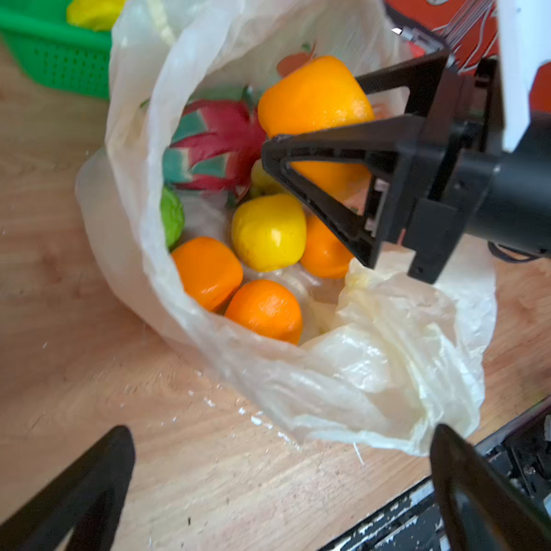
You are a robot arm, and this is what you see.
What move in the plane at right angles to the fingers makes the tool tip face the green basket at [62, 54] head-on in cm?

18.7 centimetres left and 12.1 centimetres up should do it.

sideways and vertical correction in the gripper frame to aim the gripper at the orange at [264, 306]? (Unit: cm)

To center the orange at [264, 306] on the tool axis, the gripper moves 1.0 centimetres left and 6.8 centimetres down.

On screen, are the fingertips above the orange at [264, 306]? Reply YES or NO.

NO.

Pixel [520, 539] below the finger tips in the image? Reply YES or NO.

YES.

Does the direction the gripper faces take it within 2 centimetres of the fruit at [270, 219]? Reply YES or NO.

YES

